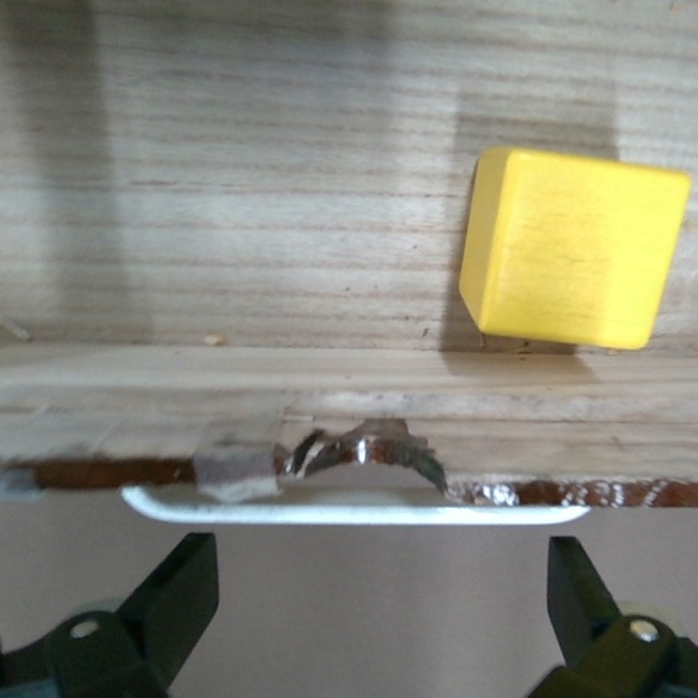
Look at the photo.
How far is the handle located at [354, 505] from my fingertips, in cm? 7.9 centimeters.
